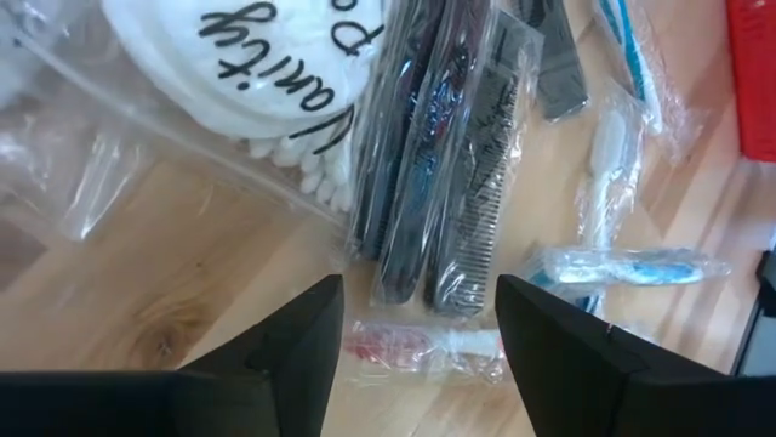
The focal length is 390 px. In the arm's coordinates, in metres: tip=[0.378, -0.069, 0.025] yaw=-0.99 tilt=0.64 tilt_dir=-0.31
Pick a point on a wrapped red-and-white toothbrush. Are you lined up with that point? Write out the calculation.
Wrapped red-and-white toothbrush: pixel (423, 346)
Going straight down, the gripper lands at: (380, 281)
Offset right in the image ≈ 0.025 m
Offset up in the image ≈ -0.027 m
Image right, in the arm's axes = (cos(yaw), sin(yaw)) = (cos(-0.99), sin(-0.99)) = (0.549, -0.836)
Image up, in the arm's axes = (-sin(yaw), cos(yaw)) = (0.836, 0.549)
Move = offset right × image right + offset up × image up = 0.025 × (0.549, -0.836) + (-0.027) × (0.836, 0.549) = (-0.009, -0.036) m
New position = tip + move = (0.378, -0.069) + (-0.009, -0.036) = (0.369, -0.105) m
Distance to move = √((-0.009)² + (-0.036)²) = 0.037 m
Lined up (within 0.02 m)? 0.037 ≥ 0.02, so no
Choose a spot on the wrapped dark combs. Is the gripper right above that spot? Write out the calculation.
Wrapped dark combs: pixel (432, 158)
Going straight down, the gripper lands at: (380, 281)
Offset right in the image ≈ 0.021 m
Offset up in the image ≈ 0.043 m
Image right, in the arm's axes = (cos(yaw), sin(yaw)) = (cos(-0.99), sin(-0.99)) = (0.549, -0.836)
Image up, in the arm's axes = (-sin(yaw), cos(yaw)) = (0.836, 0.549)
Move = offset right × image right + offset up × image up = 0.021 × (0.549, -0.836) + 0.043 × (0.836, 0.549) = (0.047, 0.006) m
New position = tip + move = (0.378, -0.069) + (0.047, 0.006) = (0.425, -0.063) m
Distance to move = √(0.047² + 0.006²) = 0.047 m
Lined up (within 0.02 m)? 0.047 ≥ 0.02, so no
